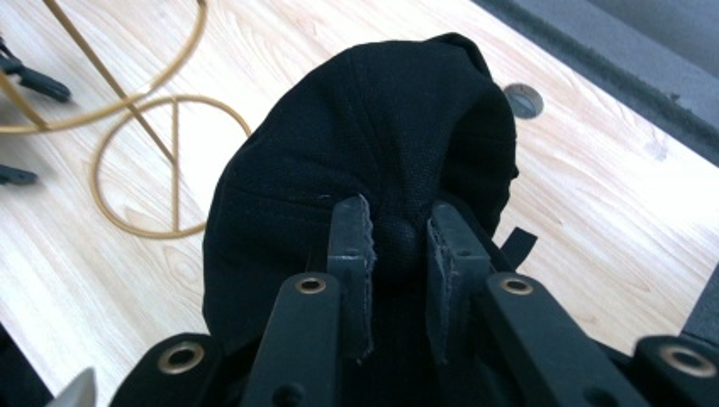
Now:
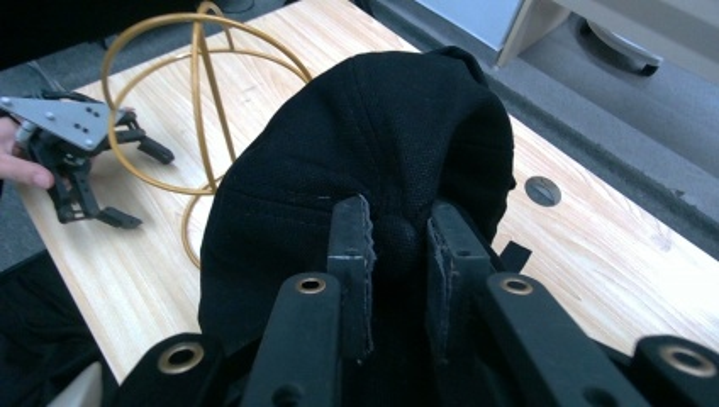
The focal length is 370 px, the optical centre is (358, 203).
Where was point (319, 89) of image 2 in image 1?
moved
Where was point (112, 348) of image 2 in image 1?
[19, 325]
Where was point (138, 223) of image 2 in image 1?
[33, 177]
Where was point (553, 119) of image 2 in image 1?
[542, 23]
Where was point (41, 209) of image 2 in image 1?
out of view
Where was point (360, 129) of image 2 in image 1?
moved
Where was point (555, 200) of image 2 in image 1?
[536, 111]
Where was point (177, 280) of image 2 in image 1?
[90, 240]
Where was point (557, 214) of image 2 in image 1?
[538, 127]
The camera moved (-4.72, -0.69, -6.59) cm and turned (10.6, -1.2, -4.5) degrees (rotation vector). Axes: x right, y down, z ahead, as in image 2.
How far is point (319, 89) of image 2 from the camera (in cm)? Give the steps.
In image 1: it moved, so can't triangulate
Depth by eye ~ 13.7 cm
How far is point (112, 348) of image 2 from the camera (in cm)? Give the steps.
In image 1: (19, 325)
Lens distortion: small
Corrected for the turn = (19, 325) rotated by (-10.6, 1.2, 4.5) degrees = (-3, 374)
Shift in x = -3 - 112 = -115 px
Pixels from centre = -3 - 358 = -361 px
Depth = (focal length * move right - pixels from centre * move ahead) / shift = (370 * (-4.72) - (-361) * (-6.59)) / (-115) = (-1746.4 - 2378.99) / (-115) = -4125.39 / (-115) = 35.9 cm
